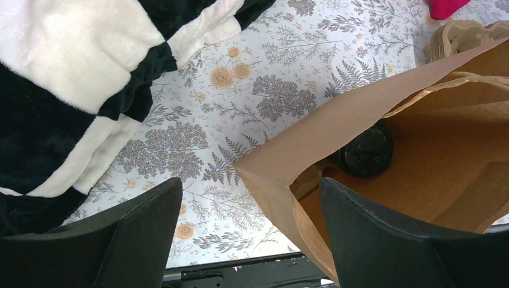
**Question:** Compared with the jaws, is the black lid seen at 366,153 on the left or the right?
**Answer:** Right.

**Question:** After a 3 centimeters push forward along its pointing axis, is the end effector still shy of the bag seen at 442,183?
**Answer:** Yes.

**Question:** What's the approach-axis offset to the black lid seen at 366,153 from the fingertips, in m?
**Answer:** 0.150 meters.

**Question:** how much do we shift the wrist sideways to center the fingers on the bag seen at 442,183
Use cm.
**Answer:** 19.8 centimeters right.

